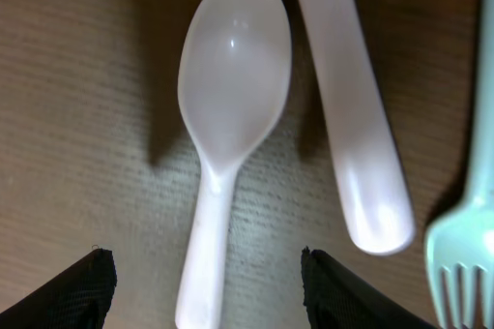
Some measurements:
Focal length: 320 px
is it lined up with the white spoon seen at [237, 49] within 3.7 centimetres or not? No.
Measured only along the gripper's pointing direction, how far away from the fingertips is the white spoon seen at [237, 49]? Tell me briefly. 1.9 centimetres in the pointing direction.
